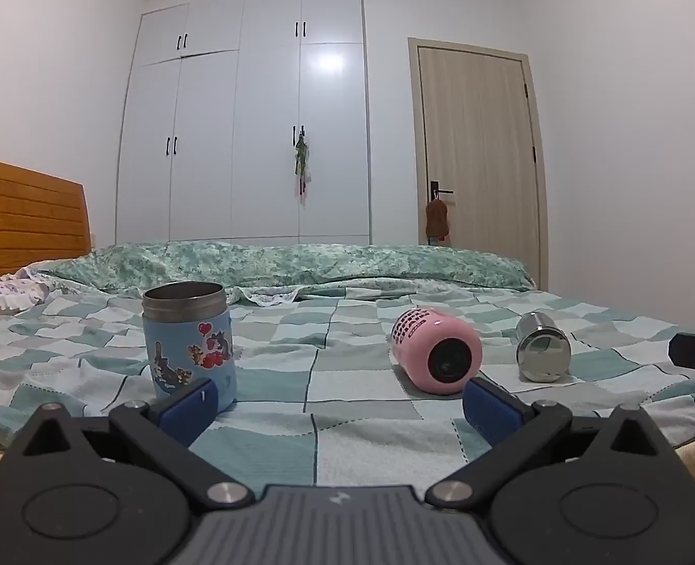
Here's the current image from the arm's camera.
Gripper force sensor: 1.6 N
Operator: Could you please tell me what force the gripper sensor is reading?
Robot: 1.6 N
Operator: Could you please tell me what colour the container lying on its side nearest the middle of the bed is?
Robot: It is pink, with a black end.
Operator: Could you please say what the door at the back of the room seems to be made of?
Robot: Wood, by the look of it.
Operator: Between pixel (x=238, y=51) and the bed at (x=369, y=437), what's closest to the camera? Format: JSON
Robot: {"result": "bed at (x=369, y=437)"}
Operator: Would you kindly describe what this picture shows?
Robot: A gripper's two dark jaws are in front of a bed with a checked cover, on which a blue container with stickers stands and a pink container and a shiny silver one lie, with tall white cupboards and a closed door behind.
